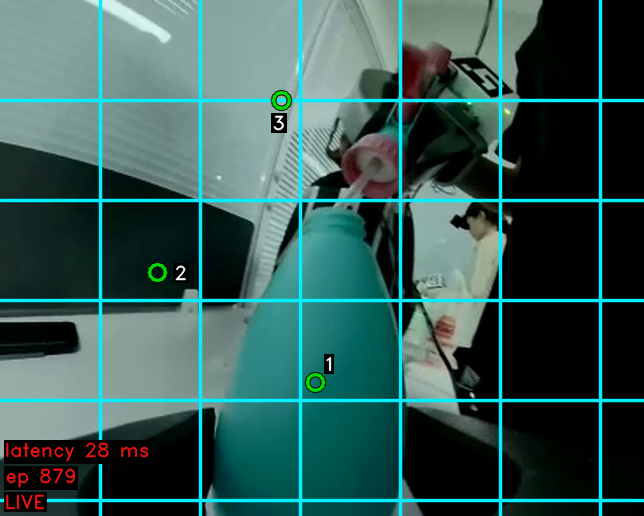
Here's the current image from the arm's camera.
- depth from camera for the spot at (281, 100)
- 0.676 m
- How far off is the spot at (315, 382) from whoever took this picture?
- 0.057 m
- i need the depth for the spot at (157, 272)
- 0.385 m
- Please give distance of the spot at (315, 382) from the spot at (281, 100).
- 0.839 m
